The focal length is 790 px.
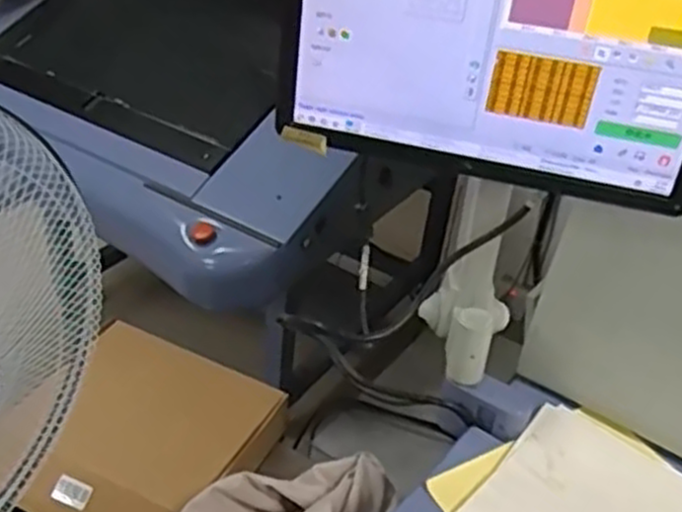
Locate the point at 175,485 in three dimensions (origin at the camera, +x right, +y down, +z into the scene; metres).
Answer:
(-0.228, 0.315, 1.068)

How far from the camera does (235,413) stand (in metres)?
1.10

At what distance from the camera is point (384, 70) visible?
708 millimetres

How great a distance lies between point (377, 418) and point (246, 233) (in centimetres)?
46.3

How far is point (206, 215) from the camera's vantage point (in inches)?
55.84

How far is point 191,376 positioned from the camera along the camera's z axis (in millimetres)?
1093

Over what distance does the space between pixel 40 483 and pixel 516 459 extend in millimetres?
615

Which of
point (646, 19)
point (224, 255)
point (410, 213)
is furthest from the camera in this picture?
point (410, 213)

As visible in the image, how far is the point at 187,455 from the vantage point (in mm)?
1081

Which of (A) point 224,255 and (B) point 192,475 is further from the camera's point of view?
(A) point 224,255

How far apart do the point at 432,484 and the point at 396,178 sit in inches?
40.31

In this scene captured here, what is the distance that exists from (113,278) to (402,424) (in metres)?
1.23

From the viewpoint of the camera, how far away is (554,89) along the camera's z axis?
0.67 meters

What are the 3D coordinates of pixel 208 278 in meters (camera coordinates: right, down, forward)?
(-0.243, 0.041, 1.433)

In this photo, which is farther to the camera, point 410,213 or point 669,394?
point 410,213

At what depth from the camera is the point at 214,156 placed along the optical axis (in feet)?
5.02

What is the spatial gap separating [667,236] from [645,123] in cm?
20.6

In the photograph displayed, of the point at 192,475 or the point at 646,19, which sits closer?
the point at 646,19

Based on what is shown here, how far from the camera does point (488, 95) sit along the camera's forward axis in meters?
0.69

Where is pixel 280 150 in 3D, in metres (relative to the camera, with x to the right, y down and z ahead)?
(-0.112, -0.196, 1.457)

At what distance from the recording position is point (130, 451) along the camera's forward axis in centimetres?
106.3

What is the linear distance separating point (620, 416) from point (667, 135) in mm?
358

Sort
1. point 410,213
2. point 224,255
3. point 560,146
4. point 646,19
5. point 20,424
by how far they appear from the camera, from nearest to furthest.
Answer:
point 646,19 → point 560,146 → point 20,424 → point 224,255 → point 410,213
